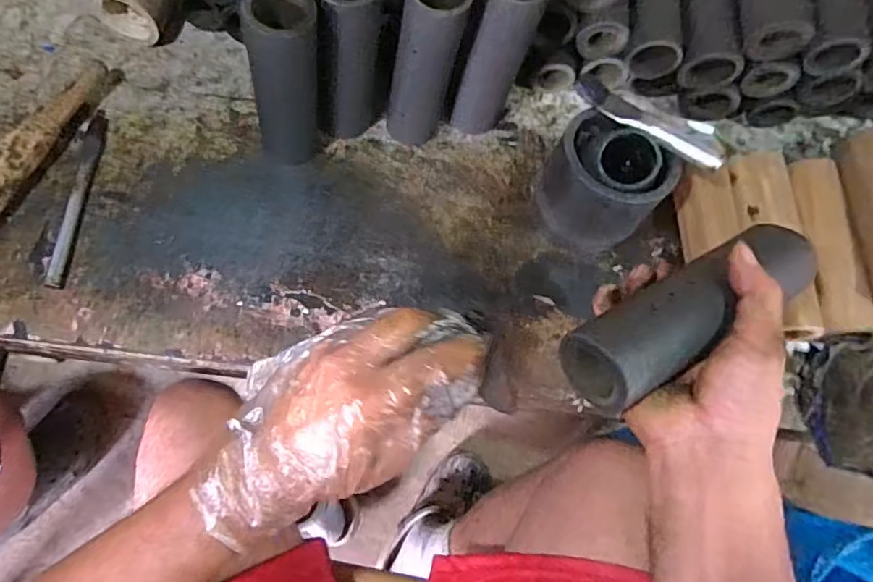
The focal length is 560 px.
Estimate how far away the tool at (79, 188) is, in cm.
54.5
